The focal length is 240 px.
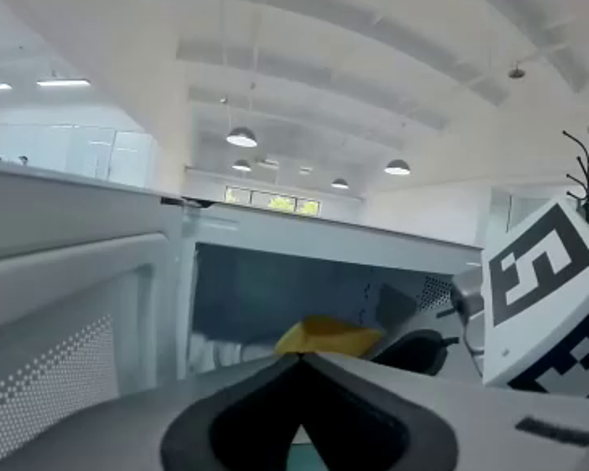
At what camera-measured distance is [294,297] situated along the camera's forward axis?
47.8 centimetres

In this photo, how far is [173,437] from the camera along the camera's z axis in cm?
4.7

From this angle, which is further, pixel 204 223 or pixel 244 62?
pixel 244 62

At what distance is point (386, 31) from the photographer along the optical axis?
2.597 metres

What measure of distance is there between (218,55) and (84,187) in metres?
4.573

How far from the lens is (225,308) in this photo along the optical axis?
0.450 meters

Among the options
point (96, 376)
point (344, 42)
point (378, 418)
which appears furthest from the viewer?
point (344, 42)

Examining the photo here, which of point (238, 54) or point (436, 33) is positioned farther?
point (238, 54)

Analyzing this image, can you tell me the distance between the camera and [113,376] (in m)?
0.106

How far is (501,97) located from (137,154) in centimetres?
681.1

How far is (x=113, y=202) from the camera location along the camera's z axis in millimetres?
83

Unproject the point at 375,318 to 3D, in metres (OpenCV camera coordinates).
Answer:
(0.146, 0.152, 0.418)

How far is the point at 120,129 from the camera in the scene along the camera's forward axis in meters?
3.969

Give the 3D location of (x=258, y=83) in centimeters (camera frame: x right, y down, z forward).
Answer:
(-64.8, -278.8, 399.8)

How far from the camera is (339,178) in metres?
6.293

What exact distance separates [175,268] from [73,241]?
10.1cm

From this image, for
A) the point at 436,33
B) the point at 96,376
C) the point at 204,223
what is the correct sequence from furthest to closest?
the point at 436,33, the point at 204,223, the point at 96,376

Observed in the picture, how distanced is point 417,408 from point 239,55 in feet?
15.058

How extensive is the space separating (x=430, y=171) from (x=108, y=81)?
18.999 ft

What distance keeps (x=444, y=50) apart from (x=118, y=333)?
4.328 meters

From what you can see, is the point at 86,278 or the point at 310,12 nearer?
the point at 86,278

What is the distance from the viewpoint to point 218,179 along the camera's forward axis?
21.534 ft

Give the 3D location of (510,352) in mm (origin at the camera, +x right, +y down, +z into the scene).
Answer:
(82, 45, 69)
